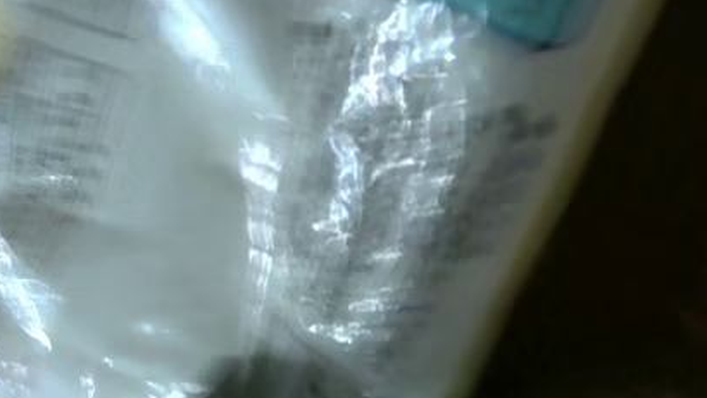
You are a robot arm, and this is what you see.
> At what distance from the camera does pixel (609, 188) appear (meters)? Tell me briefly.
From where the picture was taken, pixel (609, 188) is about 0.078 m away.
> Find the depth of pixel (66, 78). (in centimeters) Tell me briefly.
Pixel (66, 78) is at a depth of 12.7 cm.
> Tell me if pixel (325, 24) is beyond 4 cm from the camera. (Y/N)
Y
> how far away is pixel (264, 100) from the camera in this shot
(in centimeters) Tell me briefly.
The camera sees pixel (264, 100) at a depth of 9.8 cm.
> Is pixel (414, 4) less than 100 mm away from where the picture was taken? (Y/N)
Y
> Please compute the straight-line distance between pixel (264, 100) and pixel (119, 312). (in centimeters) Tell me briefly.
The real-world distance between pixel (264, 100) and pixel (119, 312) is approximately 6.5 cm.
